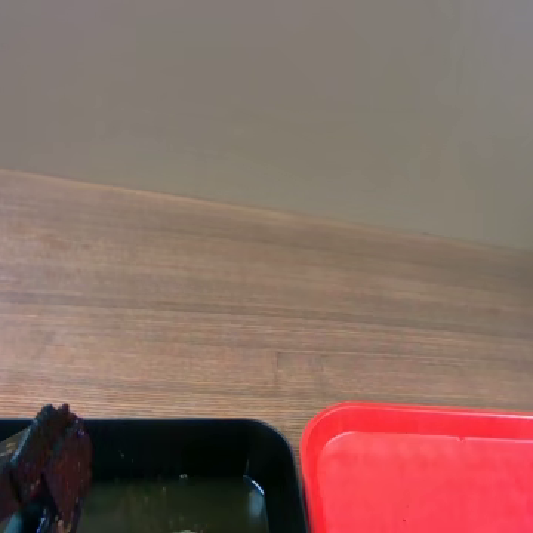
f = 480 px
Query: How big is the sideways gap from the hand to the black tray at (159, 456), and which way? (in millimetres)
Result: It comes to 89mm left.
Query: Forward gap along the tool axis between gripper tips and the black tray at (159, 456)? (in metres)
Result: Estimated 0.115m.
